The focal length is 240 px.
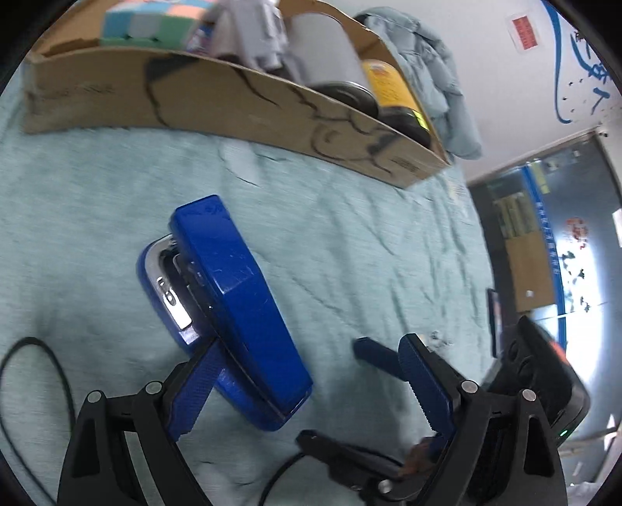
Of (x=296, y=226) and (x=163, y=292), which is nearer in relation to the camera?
(x=163, y=292)

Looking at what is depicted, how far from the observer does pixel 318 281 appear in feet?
0.62

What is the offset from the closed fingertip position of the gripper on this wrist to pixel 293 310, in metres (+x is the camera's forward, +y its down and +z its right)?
(0.040, -0.006, -0.012)

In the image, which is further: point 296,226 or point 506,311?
point 506,311

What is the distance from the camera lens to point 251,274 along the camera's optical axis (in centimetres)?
11.2

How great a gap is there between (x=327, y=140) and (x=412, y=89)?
0.25 meters

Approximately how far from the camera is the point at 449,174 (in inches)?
19.12

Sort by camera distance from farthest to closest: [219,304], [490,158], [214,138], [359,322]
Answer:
1. [490,158]
2. [359,322]
3. [214,138]
4. [219,304]

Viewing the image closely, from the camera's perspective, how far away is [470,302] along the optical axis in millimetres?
378

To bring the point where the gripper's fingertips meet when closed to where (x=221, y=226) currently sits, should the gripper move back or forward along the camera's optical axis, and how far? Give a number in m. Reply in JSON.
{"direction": "back", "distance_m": 0.022}

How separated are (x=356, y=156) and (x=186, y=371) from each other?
9.07 inches

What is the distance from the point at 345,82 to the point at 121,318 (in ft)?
0.70

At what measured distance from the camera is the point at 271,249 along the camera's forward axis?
17.2 cm

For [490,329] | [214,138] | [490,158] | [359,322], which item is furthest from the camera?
[490,158]

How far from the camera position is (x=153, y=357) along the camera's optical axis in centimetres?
11.0

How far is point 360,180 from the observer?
0.25 metres

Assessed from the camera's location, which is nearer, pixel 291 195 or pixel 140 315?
pixel 140 315

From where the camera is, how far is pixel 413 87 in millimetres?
400

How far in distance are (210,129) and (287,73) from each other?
0.08m

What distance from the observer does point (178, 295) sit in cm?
11.8

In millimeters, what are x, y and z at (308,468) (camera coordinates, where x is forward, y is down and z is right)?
(134, 147, -2)

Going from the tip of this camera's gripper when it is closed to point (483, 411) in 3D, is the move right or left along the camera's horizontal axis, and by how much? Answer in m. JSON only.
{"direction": "right", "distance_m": 0.053}

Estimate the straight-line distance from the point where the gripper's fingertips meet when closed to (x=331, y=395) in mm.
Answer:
73

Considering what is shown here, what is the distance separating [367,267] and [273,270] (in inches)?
3.87

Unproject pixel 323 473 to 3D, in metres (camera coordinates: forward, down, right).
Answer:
(0.139, 0.161, 0.010)

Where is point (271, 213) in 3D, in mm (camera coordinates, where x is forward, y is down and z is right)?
(178, -43, -30)

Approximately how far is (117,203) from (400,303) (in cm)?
26.8
